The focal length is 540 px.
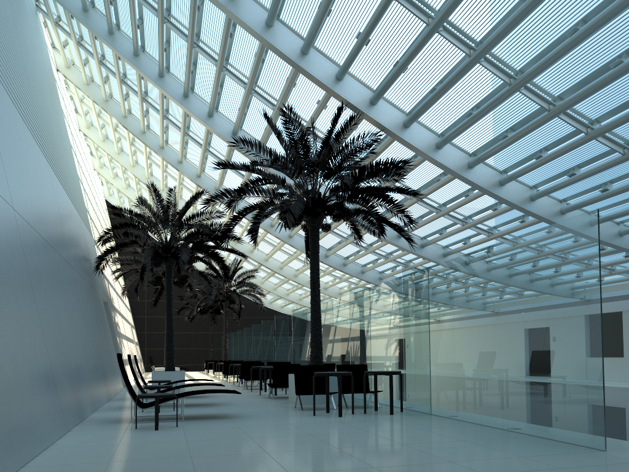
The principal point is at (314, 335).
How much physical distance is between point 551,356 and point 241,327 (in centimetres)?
3700

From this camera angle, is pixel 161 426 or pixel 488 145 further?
pixel 488 145

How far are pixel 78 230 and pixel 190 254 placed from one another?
334cm

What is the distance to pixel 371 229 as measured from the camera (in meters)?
14.5

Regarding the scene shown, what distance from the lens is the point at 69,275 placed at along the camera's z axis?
11637 millimetres

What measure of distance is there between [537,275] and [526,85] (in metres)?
5.37

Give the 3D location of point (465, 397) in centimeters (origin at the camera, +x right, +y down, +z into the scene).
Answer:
(239, 99, 848)

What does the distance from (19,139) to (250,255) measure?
2082cm

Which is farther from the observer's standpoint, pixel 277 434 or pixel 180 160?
pixel 180 160

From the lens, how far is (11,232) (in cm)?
718

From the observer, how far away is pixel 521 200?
44.6 ft

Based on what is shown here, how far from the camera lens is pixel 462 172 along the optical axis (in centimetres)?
1317

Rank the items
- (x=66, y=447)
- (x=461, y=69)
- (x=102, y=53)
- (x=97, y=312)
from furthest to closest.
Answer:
(x=102, y=53), (x=97, y=312), (x=461, y=69), (x=66, y=447)

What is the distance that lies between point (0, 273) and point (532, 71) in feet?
30.2

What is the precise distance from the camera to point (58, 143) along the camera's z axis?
1599 cm

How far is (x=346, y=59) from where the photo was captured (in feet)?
38.2

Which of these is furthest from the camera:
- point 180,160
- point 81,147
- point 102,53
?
point 81,147

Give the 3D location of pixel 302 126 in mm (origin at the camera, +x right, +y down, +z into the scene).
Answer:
(-263, -4592, 11749)

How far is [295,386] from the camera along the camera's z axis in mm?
11069

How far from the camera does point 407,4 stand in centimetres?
966

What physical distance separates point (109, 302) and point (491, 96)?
619 inches

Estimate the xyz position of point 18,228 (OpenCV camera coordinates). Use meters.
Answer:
(-4.21, -1.52, 7.61)

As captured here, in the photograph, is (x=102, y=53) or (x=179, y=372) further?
(x=102, y=53)
